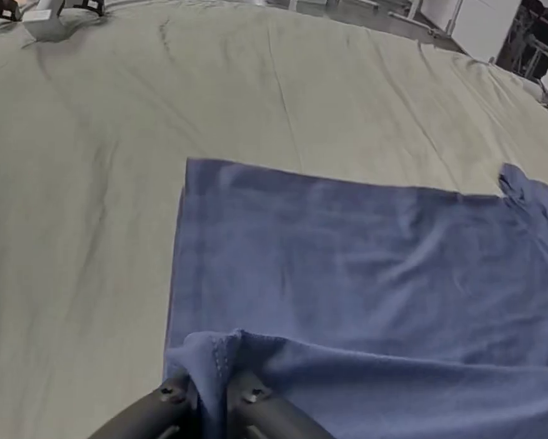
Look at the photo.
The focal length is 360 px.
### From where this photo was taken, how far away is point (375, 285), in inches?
roughly 11.6 in

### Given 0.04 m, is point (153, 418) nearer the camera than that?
no

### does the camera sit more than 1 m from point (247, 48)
no

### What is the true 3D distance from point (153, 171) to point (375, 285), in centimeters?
roughly 23.1 cm

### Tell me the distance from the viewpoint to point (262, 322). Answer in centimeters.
roughly 24.9 cm

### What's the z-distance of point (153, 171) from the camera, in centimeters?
roughly 32.9 cm

